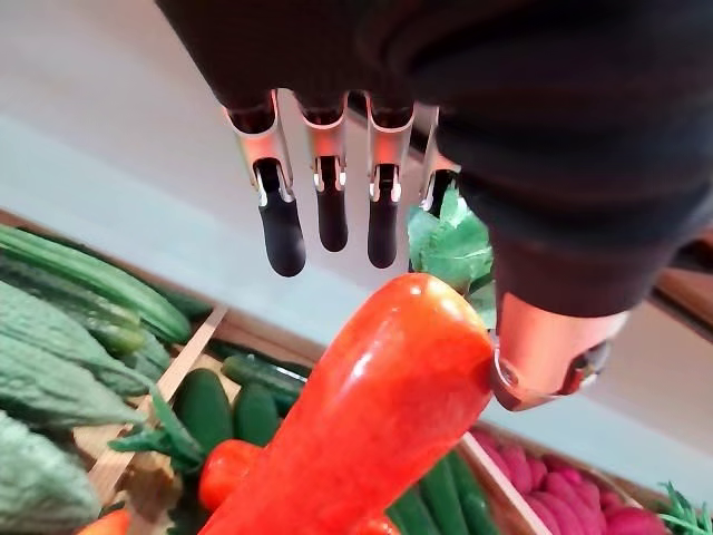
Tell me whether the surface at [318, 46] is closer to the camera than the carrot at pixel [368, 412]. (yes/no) Yes
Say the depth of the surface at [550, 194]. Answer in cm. 6.1
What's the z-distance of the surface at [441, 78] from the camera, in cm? 5.4
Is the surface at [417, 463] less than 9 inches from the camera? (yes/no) Yes
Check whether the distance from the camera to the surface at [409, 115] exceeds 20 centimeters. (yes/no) No
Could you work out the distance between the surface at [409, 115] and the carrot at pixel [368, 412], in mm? 111
